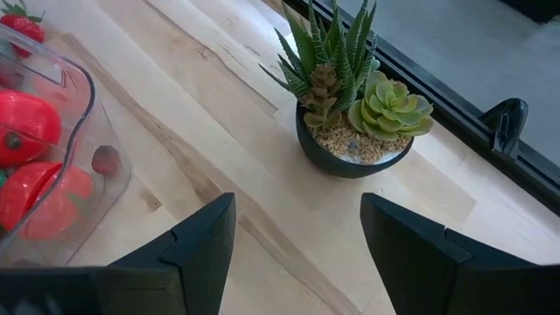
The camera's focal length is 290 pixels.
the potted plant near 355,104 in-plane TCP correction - 2 inches right, then 1 inch up.
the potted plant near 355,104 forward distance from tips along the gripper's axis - 5 inches.
